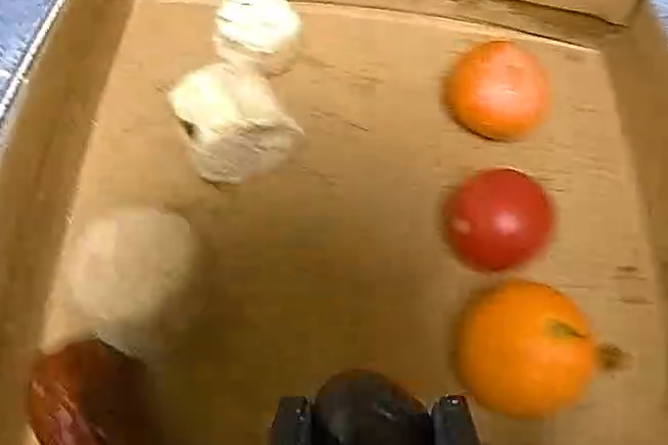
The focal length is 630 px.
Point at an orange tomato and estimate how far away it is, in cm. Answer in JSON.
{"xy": [496, 89], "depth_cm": 19.3}
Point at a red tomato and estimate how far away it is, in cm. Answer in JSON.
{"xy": [496, 218], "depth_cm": 16.8}
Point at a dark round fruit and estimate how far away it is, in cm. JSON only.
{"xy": [373, 444], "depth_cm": 11.1}
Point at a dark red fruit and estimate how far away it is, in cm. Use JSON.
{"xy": [86, 421], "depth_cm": 12.6}
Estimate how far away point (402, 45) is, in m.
0.225
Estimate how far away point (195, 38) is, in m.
0.214
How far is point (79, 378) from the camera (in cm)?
13.0
